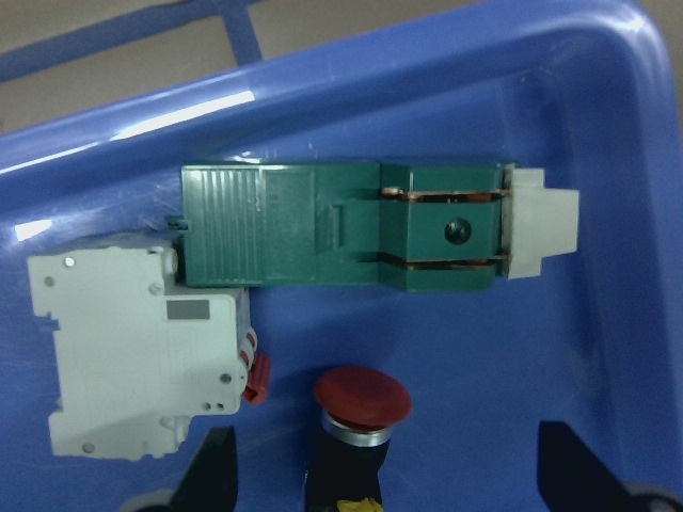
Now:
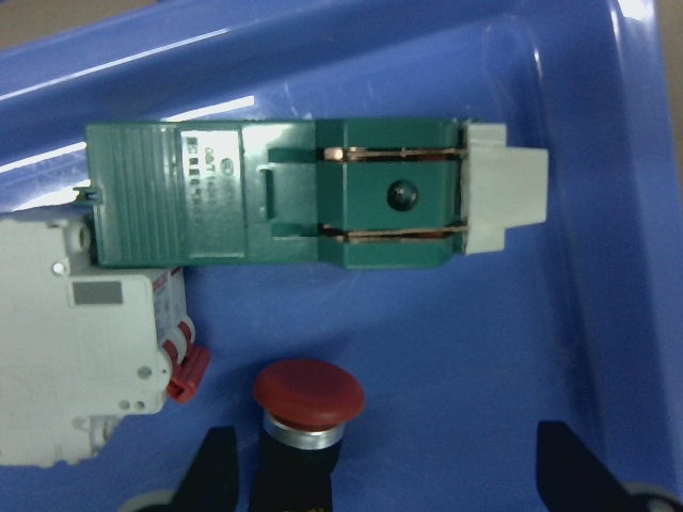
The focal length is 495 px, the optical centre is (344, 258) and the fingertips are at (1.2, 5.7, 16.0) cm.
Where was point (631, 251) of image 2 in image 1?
[646, 263]
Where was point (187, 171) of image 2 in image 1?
[267, 205]
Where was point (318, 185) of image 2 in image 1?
[381, 219]
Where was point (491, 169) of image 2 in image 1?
[531, 207]
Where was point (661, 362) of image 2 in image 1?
[671, 364]
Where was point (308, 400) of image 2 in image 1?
[363, 403]
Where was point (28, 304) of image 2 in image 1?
[127, 319]
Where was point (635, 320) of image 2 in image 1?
[649, 326]
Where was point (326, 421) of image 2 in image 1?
[377, 422]
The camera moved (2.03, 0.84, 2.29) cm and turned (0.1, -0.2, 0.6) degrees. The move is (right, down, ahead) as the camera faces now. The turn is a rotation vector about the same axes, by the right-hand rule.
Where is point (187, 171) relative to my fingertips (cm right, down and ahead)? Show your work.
Match in image 1: (267, 205)
Lens distortion: small
With the camera's turn undone = (267, 205) rotated by (-0.1, 0.2, -0.6) degrees = (268, 207)
Disparity in x = 268 - 187 = 81 px
Pixels from centre = 268 - 344 = -76 px
Depth = (focal length · move right - pixels from centre · move ahead) / disparity = (495 · 2.03 - (-76) · 2.29) / 81 = (1004.85 - (-174.04)) / 81 = 1178.89 / 81 = 14.6 cm
Right of the camera = (x - centre x) · depth / focal length = (187 - 344) · 14.6 / 495 = -4.6 cm
Down from the camera = (y - centre y) · depth / focal length = (171 - 258) · 14.6 / 495 = -2.6 cm
Offset = (right, down, depth) - fingertips = (-4.6, -2.6, 14.6) - (1.2, 5.7, 16.0) = (-5.8, -8.3, -1.4) cm
Is that point where the fingertips would close? no
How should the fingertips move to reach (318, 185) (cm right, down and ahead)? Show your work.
Match in image 1: (381, 219)
Lens distortion: small
With the camera's turn undone = (381, 219) rotated by (-0.1, 0.2, -0.6) degrees = (382, 219)
Disparity in x = 382 - 318 = 64 px
Pixels from centre = 382 - 344 = 38 px
Depth = (focal length · move right - pixels from centre · move ahead) / disparity = (495 · 2.03 - 38 · 2.29) / 64 = (1004.85 - 87.02) / 64 = 917.83 / 64 = 14.3 cm
Right of the camera = (x - centre x) · depth / focal length = (318 - 344) · 14.3 / 495 = -0.8 cm
Down from the camera = (y - centre y) · depth / focal length = (185 - 258) · 14.3 / 495 = -2.1 cm
Offset = (right, down, depth) - fingertips = (-0.8, -2.1, 14.3) - (1.2, 5.7, 16.0) = (-2.0, -7.8, -1.7) cm
Is that point where the fingertips would close? no
